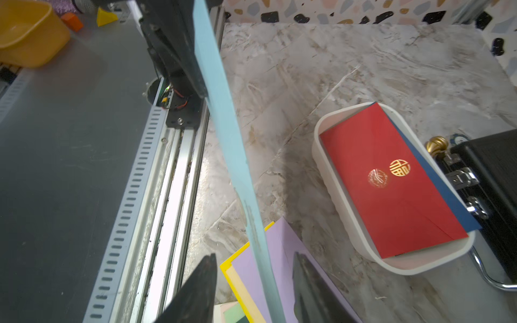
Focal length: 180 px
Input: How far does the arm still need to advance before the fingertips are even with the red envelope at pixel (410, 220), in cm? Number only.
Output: 14.6
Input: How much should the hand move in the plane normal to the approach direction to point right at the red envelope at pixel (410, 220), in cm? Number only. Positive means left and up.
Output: (-23.3, -11.0)
